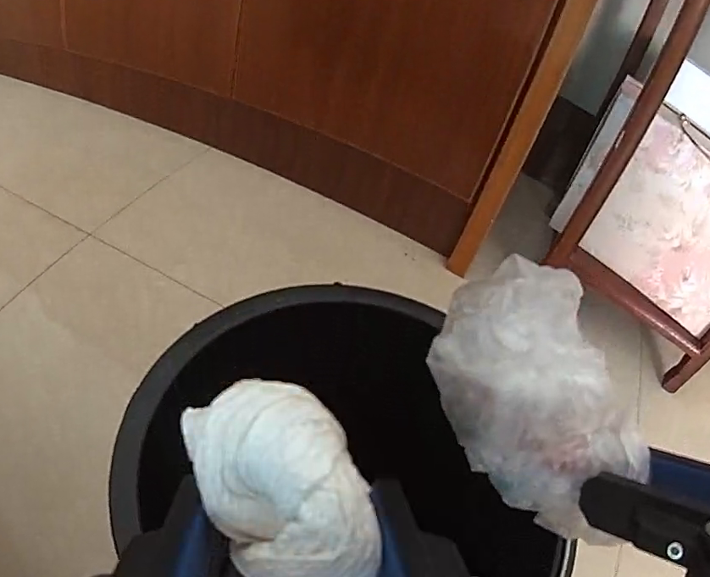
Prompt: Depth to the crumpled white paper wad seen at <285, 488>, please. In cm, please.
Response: About 8.7 cm

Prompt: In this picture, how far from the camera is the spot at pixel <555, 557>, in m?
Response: About 0.227 m

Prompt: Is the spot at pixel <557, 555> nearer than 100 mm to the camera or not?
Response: No

